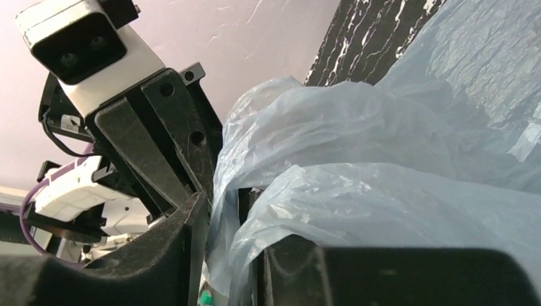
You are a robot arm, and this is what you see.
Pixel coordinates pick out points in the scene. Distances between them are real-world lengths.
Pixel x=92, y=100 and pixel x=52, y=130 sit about 4 in from each other.
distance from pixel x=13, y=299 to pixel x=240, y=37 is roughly 30 in
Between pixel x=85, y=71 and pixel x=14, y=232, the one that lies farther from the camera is pixel x=14, y=232.
